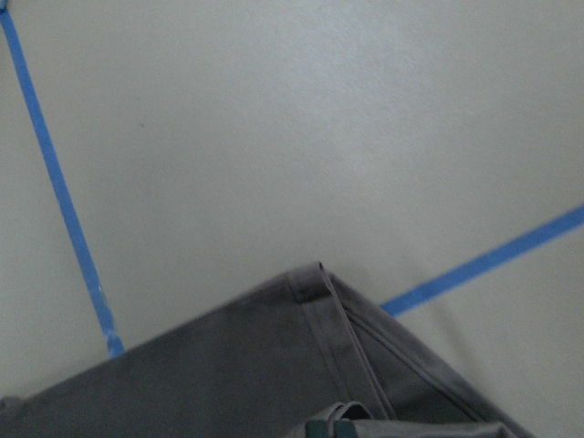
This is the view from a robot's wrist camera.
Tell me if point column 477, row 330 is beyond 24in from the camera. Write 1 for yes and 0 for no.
0
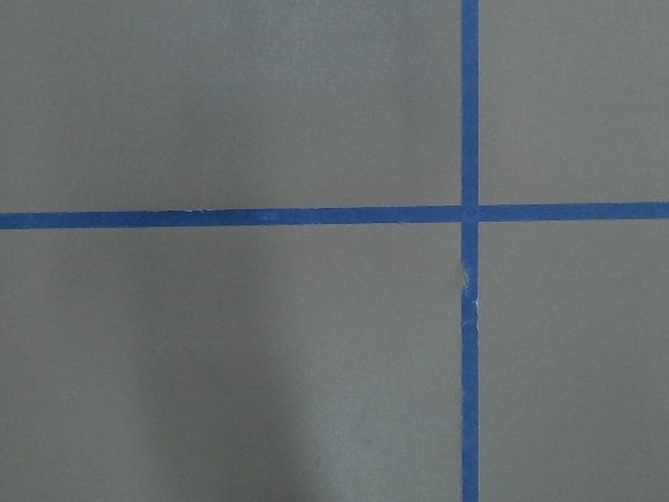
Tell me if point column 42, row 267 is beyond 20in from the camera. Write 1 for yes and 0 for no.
0
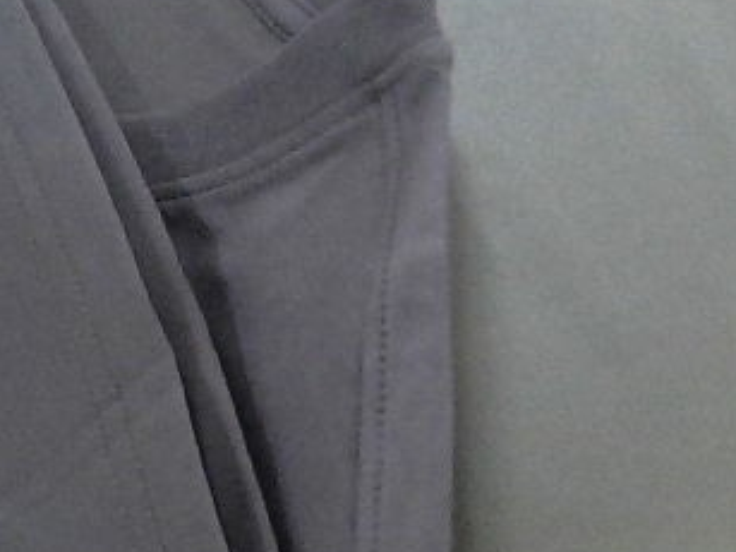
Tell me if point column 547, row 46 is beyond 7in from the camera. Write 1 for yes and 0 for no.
1
